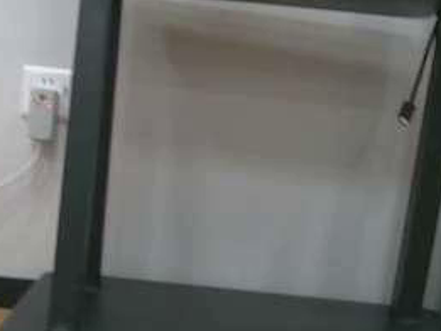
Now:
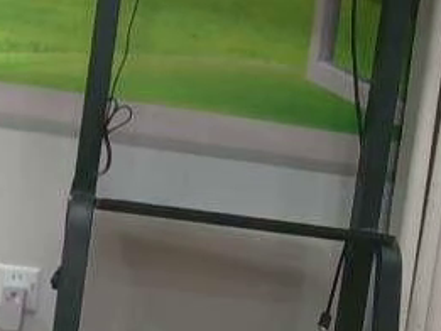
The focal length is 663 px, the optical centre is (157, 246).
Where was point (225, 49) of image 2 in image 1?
out of view
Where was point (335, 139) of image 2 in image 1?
out of view
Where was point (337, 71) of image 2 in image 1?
out of view
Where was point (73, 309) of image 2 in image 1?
[90, 86]
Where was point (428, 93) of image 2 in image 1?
out of view
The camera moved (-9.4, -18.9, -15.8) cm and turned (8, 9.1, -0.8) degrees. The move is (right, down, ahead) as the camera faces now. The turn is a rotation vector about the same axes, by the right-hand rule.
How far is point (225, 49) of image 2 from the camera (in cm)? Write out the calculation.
Same point in image 1: out of view, so can't triangulate
Depth by eye ≈ 128.4 cm
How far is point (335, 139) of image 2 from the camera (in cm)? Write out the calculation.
Same point in image 1: out of view, so can't triangulate
Depth by eye ≈ 133.2 cm
